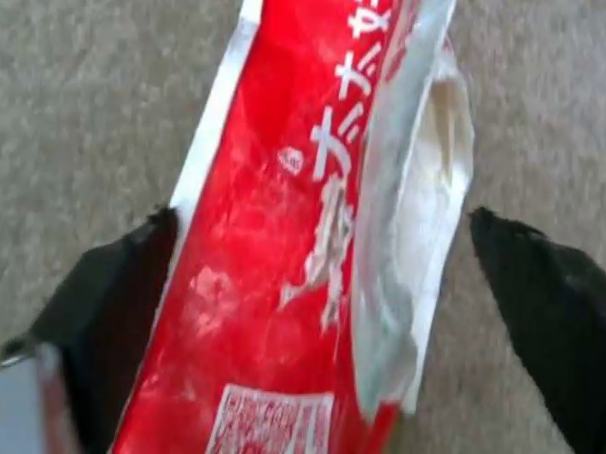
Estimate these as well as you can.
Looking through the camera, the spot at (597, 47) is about 6.9 in away.
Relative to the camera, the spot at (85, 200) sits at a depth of 5.4 in.
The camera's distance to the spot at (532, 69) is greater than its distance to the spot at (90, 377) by 3.6 in.
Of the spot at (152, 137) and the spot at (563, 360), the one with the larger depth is the spot at (152, 137).
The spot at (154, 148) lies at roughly 5.7 in from the camera.
